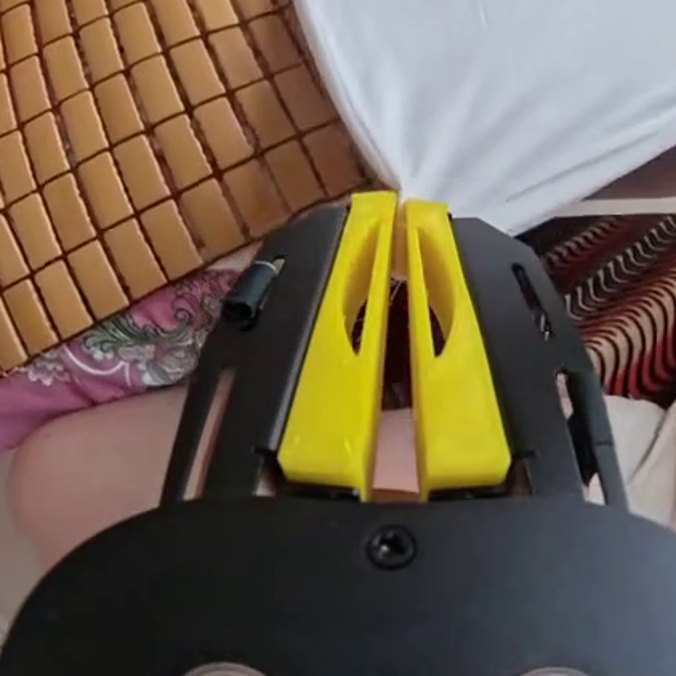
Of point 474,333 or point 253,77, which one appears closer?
point 474,333

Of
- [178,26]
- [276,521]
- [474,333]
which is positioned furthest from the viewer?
[178,26]

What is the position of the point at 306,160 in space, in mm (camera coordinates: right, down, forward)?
(-20, -98, 243)

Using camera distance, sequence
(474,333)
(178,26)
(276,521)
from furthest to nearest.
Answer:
(178,26) > (474,333) > (276,521)

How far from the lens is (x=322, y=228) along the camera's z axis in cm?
10.4

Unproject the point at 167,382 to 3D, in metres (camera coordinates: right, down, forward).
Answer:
(-0.108, 0.032, 0.286)

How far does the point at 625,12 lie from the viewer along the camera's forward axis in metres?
0.250

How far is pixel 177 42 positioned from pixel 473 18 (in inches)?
7.76

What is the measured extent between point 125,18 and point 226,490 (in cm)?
27.6

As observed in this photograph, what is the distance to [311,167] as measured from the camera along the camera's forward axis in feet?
0.800

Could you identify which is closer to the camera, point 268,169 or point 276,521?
point 276,521

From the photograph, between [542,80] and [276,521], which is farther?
[542,80]

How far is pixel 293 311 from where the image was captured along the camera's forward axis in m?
0.088

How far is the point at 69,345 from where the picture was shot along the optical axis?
24.8 centimetres

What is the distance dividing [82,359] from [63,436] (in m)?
0.050

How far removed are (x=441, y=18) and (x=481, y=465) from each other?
285 millimetres

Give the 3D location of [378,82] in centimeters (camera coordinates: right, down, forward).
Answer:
(2.2, -15.0, 23.9)

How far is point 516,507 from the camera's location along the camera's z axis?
5.7 cm

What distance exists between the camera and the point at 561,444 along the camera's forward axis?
0.067 metres

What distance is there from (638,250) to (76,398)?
43.9cm

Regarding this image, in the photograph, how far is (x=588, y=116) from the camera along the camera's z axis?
0.256 metres

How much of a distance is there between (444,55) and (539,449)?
263mm

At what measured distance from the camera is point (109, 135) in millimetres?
225
